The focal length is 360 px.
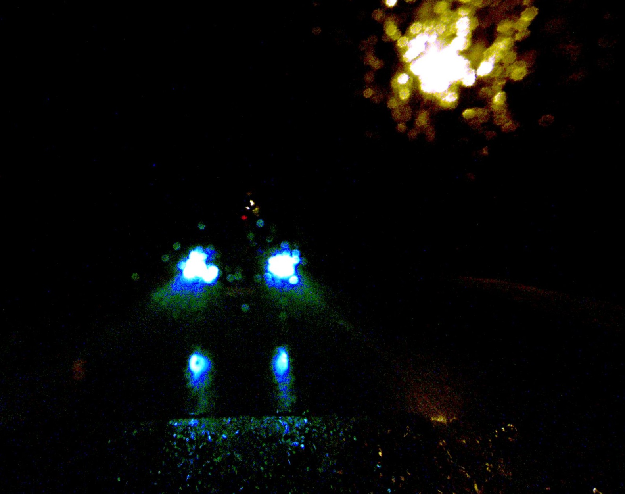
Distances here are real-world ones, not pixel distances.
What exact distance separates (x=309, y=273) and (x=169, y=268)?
553cm

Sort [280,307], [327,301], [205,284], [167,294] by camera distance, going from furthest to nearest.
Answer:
[167,294] → [327,301] → [280,307] → [205,284]

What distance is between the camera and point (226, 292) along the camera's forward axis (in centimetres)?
564

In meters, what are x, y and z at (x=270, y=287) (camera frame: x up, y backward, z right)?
(-0.67, -5.91, -0.67)

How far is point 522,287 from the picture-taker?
1008cm

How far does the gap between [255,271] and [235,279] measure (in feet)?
1.27

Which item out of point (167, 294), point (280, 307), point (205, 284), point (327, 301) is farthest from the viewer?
point (167, 294)

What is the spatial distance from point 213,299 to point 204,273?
0.46 m

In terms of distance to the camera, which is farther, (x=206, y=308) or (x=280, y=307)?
(x=280, y=307)

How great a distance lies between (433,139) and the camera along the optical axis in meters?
15.7

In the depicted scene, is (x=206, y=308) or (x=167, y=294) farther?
(x=167, y=294)

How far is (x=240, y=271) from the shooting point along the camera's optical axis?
19.0 feet

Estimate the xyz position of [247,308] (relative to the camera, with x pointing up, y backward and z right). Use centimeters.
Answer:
(-99, -578, -104)

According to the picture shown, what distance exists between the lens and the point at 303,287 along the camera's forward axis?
9.49m

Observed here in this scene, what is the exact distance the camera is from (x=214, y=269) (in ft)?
18.8

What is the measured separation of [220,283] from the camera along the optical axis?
555 centimetres

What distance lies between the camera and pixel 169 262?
15.6 meters

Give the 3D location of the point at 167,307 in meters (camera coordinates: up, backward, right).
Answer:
(-1.25, -7.01, -2.92)

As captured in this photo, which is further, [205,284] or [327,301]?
[327,301]

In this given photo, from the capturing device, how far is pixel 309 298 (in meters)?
8.18

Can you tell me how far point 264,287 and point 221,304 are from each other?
2.44ft

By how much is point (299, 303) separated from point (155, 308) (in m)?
2.98

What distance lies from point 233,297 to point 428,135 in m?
13.3
